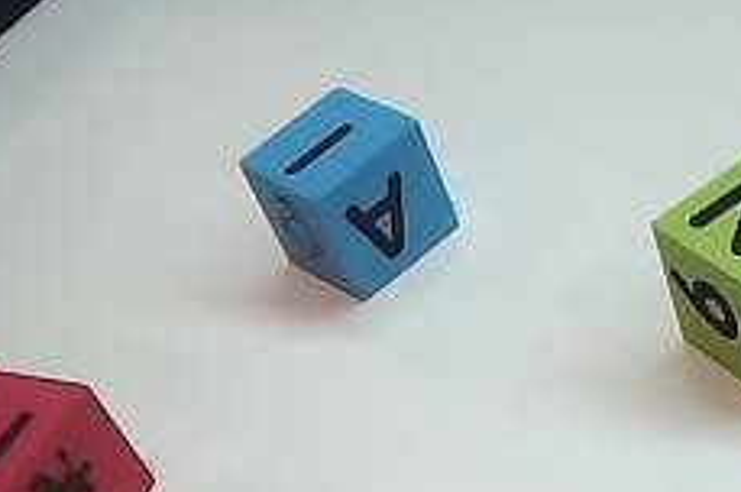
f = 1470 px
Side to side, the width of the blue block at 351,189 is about 7 cm.
